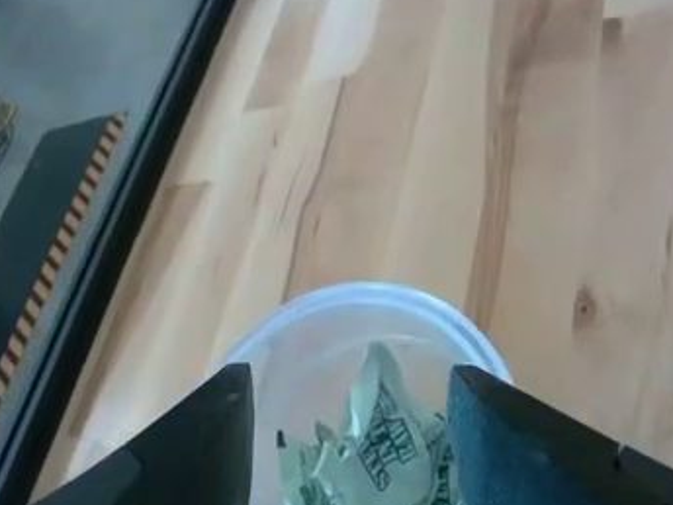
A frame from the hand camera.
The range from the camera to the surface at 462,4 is 15 in.
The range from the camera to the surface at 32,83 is 112 in.
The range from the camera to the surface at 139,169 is 17 in.
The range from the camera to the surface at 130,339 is 14 in.
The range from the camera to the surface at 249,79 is 17 in.
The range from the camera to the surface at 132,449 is 3 in.
